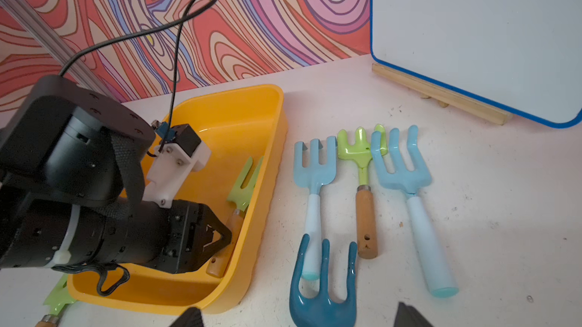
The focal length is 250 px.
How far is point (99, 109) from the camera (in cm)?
18.1
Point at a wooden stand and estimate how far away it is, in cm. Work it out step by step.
Location: (448, 98)
Edges: (372, 70), (506, 121)
Span in the image = √((506 − 372)² + (121 − 70)²) = 143 px
True span ≈ 21.8 cm
Depth = focal length × true span ÷ span in the image = 250 × 21.8 ÷ 143 = 38.1 cm
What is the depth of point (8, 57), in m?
0.607
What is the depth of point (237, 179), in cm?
41.4
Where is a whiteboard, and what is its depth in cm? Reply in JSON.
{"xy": [521, 29], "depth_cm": 25.9}
